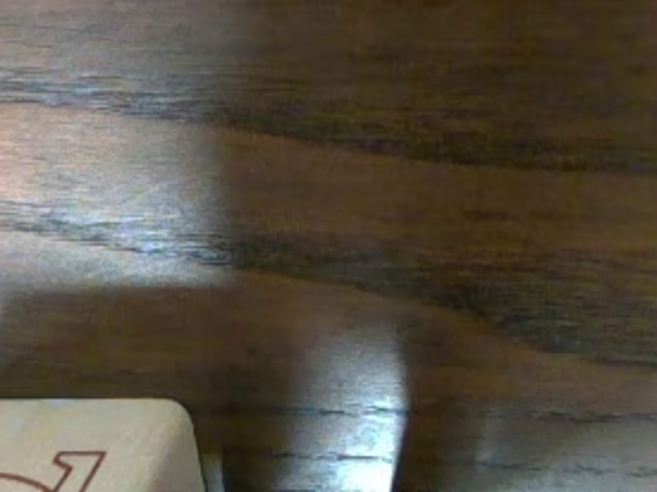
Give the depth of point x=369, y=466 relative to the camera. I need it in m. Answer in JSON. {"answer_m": 0.091}
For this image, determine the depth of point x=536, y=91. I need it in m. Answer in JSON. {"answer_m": 0.074}
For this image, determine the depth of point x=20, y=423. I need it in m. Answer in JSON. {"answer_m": 0.087}
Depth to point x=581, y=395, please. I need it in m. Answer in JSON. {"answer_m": 0.085}
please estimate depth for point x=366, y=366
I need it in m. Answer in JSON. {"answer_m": 0.086}
